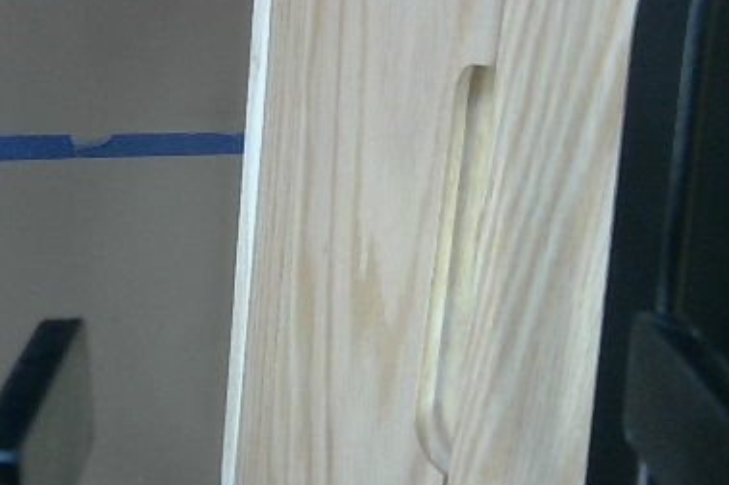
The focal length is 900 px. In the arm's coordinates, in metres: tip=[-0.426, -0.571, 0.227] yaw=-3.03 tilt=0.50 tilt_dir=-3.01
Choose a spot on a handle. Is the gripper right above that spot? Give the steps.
Handle: pixel (712, 247)
Where the gripper would land: (54, 127)
Gap right in the image ≈ 0.059 m
Gap up in the image ≈ 0.015 m (as if seen from straight overhead; perspective puts the point's pixel below the landing spot)
Image right, in the arm's axes = (cos(yaw), sin(yaw)) = (cos(-3.03), sin(-3.03)) = (-0.994, -0.111)
Image up, in the arm's axes = (-sin(yaw), cos(yaw)) = (0.111, -0.994)
Move = gap right * image right + gap up * image up = 0.059 * (-0.994, -0.111) + 0.015 * (0.111, -0.994) = (-0.057, -0.021) m
New position = tip + move = (-0.426, -0.571) + (-0.057, -0.021) = (-0.483, -0.592) m
Distance to move = sqrt((-0.057)^2 + (-0.021)^2) = 0.061 m
Lined up (within 0.02 m)? 0.061 >= 0.02, so no
